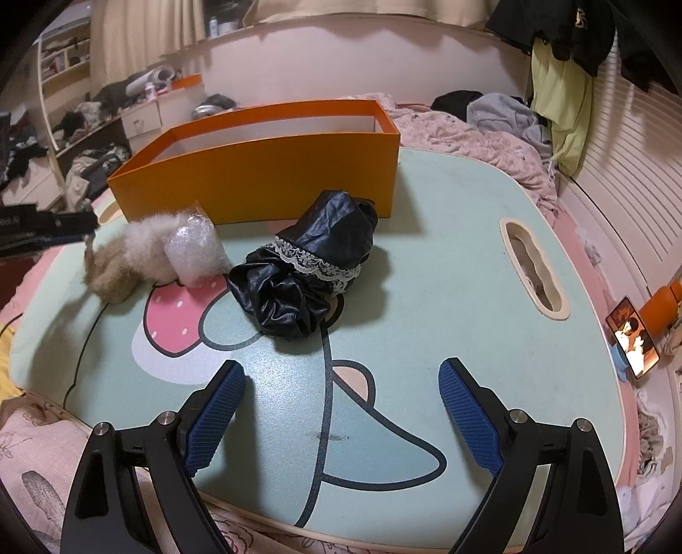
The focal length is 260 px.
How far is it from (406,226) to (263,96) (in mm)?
1539

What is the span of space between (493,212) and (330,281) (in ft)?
0.585

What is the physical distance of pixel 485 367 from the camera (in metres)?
0.115

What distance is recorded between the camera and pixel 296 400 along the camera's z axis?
0.360 feet

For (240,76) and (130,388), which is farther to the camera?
(240,76)

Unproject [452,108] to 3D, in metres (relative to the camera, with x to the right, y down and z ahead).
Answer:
(0.508, -0.822, 0.900)

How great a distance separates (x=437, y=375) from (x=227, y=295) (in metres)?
0.125

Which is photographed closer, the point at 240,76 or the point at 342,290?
the point at 342,290

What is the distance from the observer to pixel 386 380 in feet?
0.377

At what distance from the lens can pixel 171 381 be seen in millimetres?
112

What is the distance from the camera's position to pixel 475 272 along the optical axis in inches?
6.16

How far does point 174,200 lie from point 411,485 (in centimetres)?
23.6

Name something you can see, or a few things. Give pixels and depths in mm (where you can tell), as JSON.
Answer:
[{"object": "clear plastic bag", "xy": [194, 252]}, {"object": "black lace-trimmed satin cap", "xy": [311, 264]}, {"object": "phone", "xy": [633, 339]}, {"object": "mint table", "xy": [448, 277], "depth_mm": 154}, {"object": "fluffy beige pom-pom", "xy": [128, 256], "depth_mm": 125}]

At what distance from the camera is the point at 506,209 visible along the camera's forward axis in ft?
0.677

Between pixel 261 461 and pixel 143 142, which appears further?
pixel 143 142

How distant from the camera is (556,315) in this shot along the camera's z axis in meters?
0.130

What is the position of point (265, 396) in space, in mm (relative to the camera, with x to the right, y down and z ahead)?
(-35, 49, 111)

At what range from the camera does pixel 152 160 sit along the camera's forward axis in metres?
0.201
